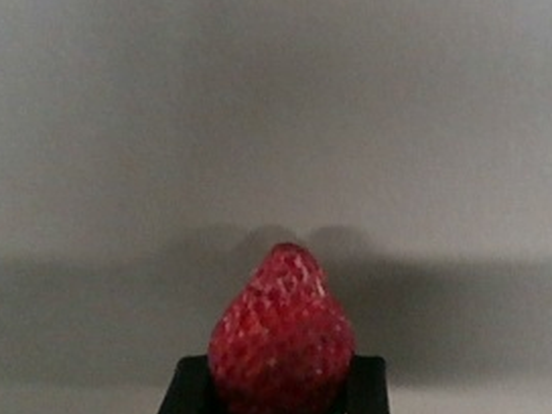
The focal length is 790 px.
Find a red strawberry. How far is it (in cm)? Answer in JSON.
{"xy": [281, 348], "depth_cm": 14.8}
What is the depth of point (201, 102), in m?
0.16
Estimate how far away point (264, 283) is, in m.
0.15
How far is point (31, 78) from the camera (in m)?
0.16
